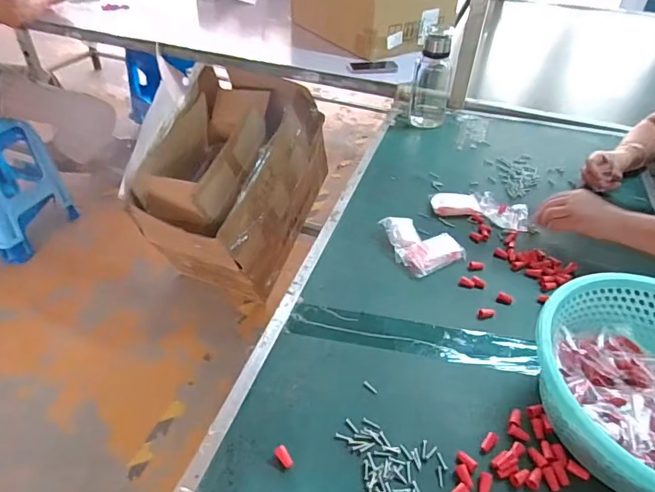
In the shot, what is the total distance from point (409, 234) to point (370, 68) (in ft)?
3.085

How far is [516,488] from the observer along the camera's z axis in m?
0.487

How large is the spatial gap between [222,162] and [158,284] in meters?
0.630

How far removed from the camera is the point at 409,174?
3.258 feet

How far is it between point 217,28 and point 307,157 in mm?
936

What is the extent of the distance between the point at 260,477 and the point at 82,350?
1.158 metres

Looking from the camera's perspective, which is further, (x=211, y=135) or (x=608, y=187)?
(x=211, y=135)

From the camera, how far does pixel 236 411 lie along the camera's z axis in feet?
1.807

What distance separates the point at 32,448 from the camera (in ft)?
4.068

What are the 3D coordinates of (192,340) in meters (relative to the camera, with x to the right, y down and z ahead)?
(-0.449, 0.312, 1.523)

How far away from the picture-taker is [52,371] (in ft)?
4.544

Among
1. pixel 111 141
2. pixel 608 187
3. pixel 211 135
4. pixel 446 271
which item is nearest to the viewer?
pixel 446 271

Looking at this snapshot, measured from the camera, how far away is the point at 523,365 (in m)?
0.610

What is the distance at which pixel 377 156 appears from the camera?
1.050 m

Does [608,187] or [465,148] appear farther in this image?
[465,148]

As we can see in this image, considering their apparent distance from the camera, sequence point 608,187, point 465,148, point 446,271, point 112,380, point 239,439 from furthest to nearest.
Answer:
point 112,380, point 465,148, point 608,187, point 446,271, point 239,439

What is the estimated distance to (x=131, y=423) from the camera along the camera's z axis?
130.7 centimetres

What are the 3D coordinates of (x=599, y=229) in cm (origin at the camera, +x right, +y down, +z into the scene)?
(43.9, -2.6, 74.3)

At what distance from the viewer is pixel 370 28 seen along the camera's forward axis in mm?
1466

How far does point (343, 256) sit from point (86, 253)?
1652 millimetres

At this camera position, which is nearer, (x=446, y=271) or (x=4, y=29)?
(x=446, y=271)

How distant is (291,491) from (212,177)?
103.6cm

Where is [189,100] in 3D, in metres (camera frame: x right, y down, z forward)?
(-0.466, -0.490, 1.548)
